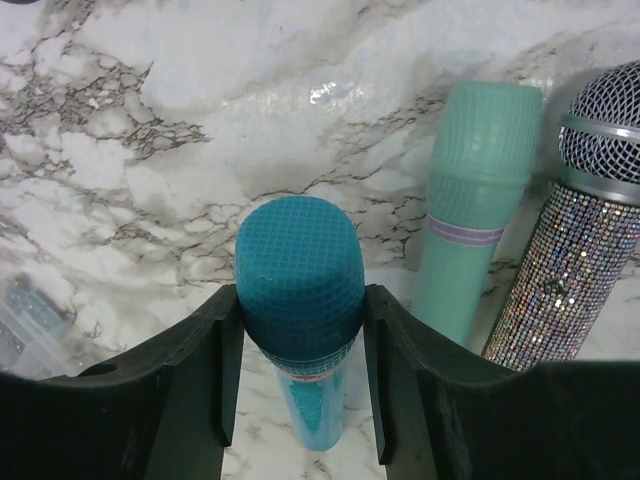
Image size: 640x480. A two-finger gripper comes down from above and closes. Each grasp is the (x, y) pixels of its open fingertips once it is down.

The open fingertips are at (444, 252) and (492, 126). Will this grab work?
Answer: No

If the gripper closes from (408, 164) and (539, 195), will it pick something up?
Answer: Yes

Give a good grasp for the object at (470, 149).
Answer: [[402, 198], [524, 228]]

